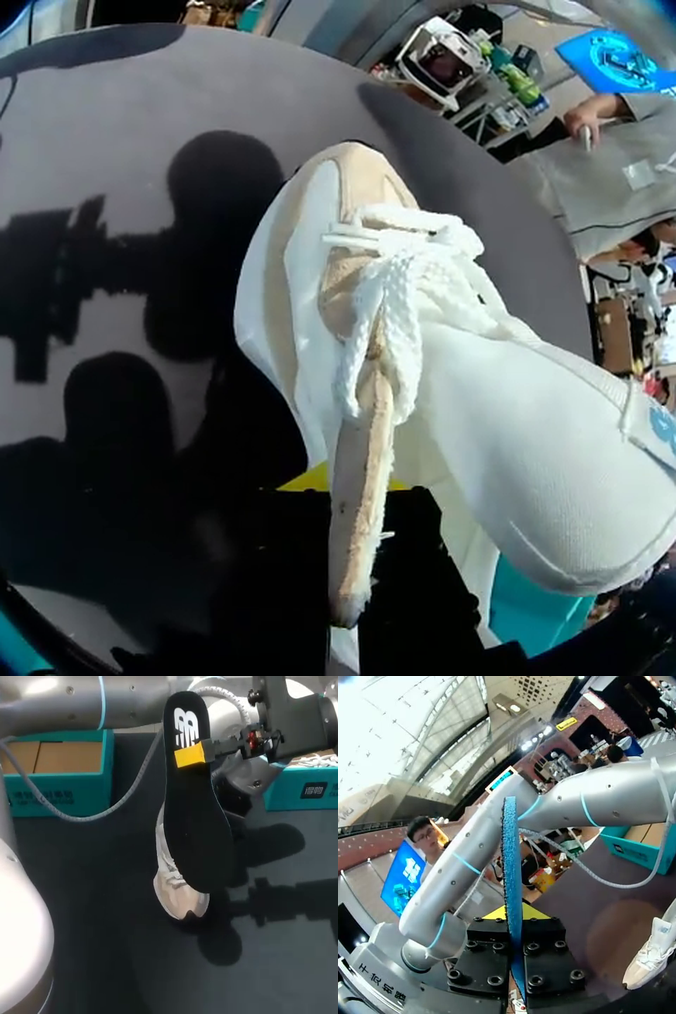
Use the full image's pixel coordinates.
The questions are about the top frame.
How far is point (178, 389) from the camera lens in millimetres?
150

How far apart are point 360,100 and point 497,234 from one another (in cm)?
25.7

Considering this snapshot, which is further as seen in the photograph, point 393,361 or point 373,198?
point 373,198

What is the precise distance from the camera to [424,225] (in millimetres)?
109

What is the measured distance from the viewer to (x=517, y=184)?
46.6 cm

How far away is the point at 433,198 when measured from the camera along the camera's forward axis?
0.962 ft

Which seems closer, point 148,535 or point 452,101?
point 148,535

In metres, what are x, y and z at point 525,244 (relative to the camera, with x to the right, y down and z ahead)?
(0.315, -0.160, 0.412)

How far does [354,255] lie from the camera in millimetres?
99

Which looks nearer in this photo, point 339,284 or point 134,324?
point 339,284

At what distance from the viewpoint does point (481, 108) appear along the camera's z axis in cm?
130.9

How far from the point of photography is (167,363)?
0.489ft

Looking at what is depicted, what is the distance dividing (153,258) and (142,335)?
48mm

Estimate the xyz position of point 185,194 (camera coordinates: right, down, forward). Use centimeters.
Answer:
(-10.3, -9.7, 16.7)

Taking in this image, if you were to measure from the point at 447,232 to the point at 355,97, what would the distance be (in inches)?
11.73

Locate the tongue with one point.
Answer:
[363,464]

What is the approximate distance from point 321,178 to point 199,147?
0.135m

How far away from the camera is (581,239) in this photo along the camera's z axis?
634 millimetres
